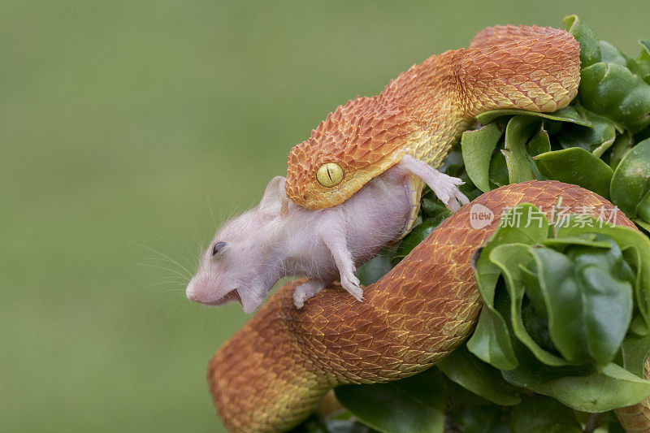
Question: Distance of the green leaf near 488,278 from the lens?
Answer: Around 0.194 metres

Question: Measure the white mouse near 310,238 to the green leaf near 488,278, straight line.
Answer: Around 0.037 metres

